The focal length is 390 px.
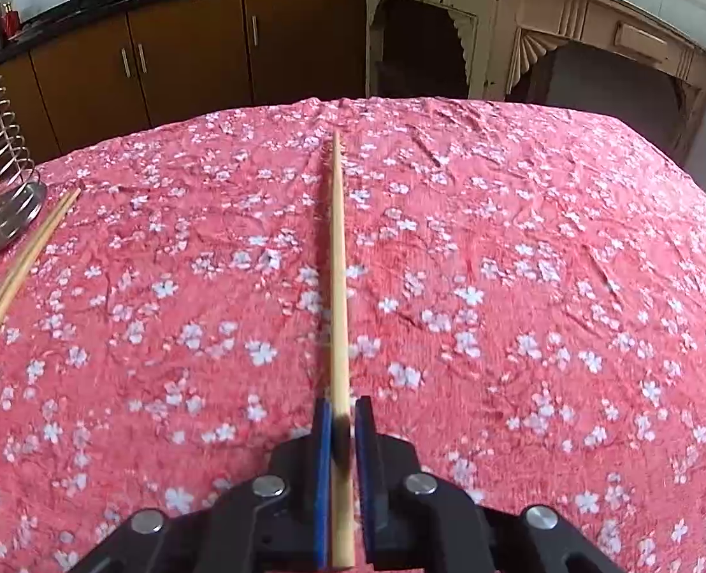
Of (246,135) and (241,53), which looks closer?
(246,135)

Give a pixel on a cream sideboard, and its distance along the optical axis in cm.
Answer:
(534, 6), 46.1 cm

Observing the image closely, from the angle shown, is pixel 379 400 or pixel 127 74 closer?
pixel 379 400

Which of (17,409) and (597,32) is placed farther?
(597,32)

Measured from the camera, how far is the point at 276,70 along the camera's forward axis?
45.13 inches

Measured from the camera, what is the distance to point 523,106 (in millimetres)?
367

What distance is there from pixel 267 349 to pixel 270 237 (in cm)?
6.8

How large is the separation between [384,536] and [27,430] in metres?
0.148

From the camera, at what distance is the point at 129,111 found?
1.067 meters

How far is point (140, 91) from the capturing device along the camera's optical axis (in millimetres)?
1034

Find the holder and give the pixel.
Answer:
[5,216]

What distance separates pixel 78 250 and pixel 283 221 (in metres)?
0.123

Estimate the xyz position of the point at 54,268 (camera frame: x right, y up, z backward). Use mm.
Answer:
(-169, 13, -175)

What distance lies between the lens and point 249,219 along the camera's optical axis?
20.4cm

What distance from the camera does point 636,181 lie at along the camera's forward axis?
276 millimetres

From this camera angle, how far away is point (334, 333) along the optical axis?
144 millimetres

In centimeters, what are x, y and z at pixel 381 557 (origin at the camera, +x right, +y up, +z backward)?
(0.6, -5.3, -6.3)

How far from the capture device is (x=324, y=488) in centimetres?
7.7

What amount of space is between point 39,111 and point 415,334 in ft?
4.815
